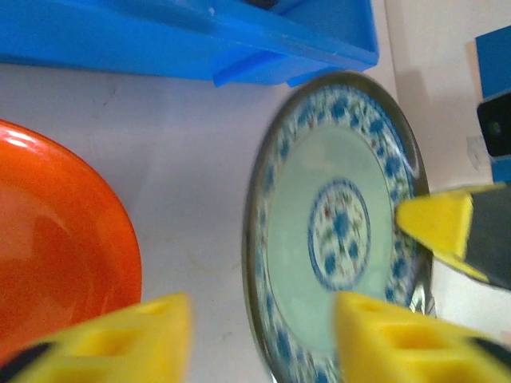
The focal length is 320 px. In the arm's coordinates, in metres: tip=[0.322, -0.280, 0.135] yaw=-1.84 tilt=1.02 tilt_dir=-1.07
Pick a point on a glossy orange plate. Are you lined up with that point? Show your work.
Glossy orange plate: pixel (69, 255)
Going straight down, the gripper lands at: (255, 307)
Offset right in the image ≈ -0.018 m
Offset up in the image ≈ 0.016 m
Image right, in the arm's axes = (cos(yaw), sin(yaw)) = (cos(-1.84), sin(-1.84)) = (-0.266, -0.964)
Image up, in the arm's axes = (-sin(yaw), cos(yaw)) = (0.964, -0.266)
Move = offset right × image right + offset up × image up = -0.018 × (-0.266, -0.964) + 0.016 × (0.964, -0.266) = (0.020, 0.013) m
Target = tip + move = (0.322, -0.280) + (0.020, 0.013) = (0.342, -0.267) m
Distance to move = √(0.020² + 0.013²) = 0.024 m
Lined up (within 0.02 m)? 0.024 ≥ 0.02, so no
